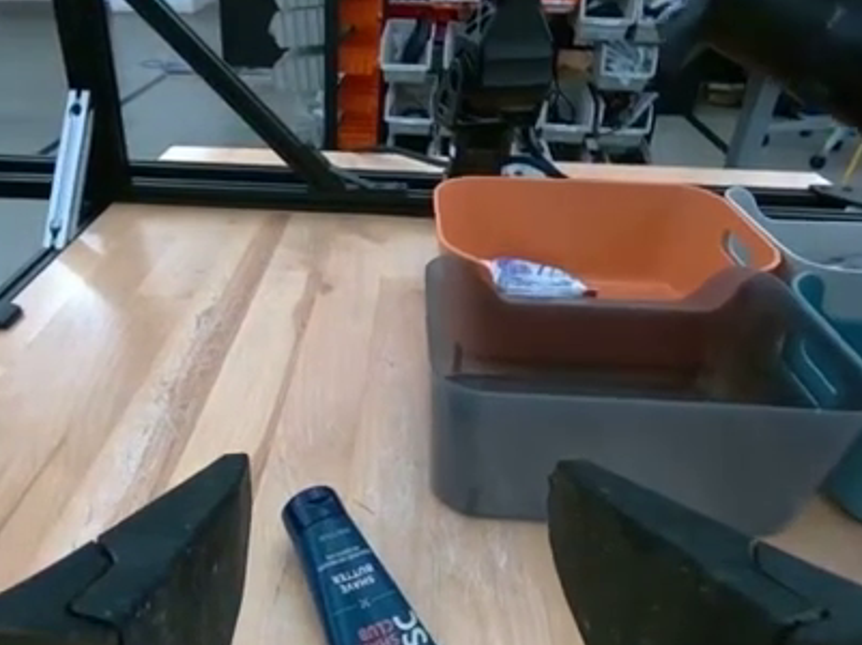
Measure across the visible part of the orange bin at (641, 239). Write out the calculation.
True size: about 21.7 cm
Edges: (437, 228), (776, 250)
Size in pixels = sqrt((776 - 437)^2 + (250 - 228)^2) = 340 px
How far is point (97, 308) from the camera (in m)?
0.517
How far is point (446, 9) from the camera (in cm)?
217.8
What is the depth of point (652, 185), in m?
0.505
